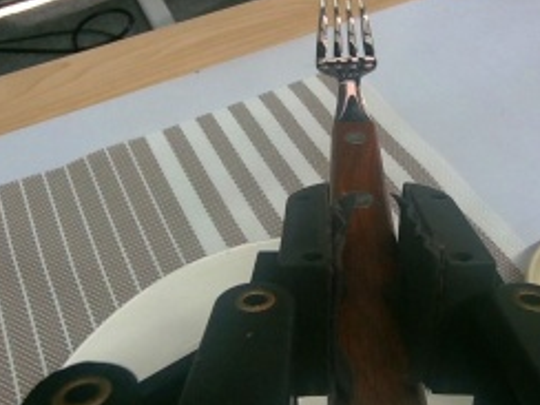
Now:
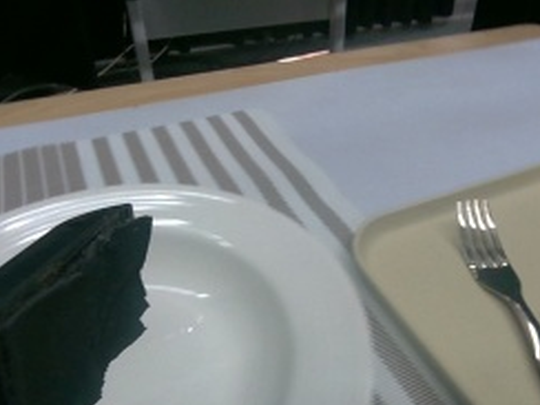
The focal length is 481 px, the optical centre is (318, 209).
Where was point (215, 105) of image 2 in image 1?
[290, 60]
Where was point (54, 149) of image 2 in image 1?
[124, 151]
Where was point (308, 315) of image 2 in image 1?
out of view
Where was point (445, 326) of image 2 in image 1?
out of view
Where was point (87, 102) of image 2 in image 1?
[128, 59]
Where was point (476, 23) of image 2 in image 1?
out of view
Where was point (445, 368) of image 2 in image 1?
out of view
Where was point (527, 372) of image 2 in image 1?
out of view
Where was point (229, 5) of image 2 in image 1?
out of view
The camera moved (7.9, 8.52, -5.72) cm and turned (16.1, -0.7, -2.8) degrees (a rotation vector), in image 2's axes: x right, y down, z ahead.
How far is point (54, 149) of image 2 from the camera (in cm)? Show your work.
Same point in image 1: (124, 151)
Lens distortion: small
Corrected for the turn = (124, 151) rotated by (-16.1, 0.7, 2.8) degrees = (130, 278)
Disparity in y = 278 − 149 = 129 px
Pixels from centre = 278 − 209 = 69 px
Depth = (focal length × move down − pixels from centre × move ahead) / disparity = (481 × 8.52 − 69 × (-5.72)) / 129 = (4098.12 − (-394.68)) / 129 = 4492.8 / 129 = 34.8 cm
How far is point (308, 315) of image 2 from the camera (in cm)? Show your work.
Same point in image 1: out of view, so can't triangulate
Estimated depth ≈ 20.3 cm
